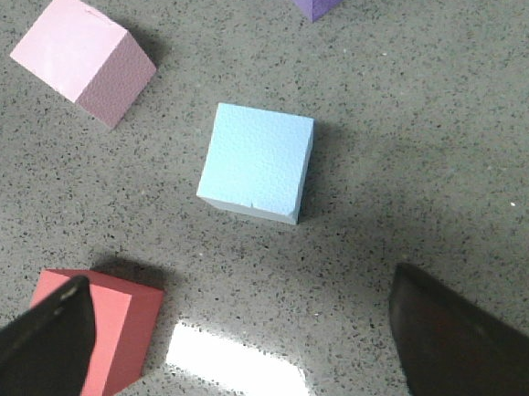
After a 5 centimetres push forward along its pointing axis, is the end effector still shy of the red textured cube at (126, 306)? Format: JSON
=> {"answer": true}
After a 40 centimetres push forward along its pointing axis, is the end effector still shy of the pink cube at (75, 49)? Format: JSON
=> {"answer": false}
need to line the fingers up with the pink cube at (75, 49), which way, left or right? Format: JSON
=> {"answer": "left"}
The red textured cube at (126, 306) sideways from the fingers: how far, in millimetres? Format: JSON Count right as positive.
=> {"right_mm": -69}
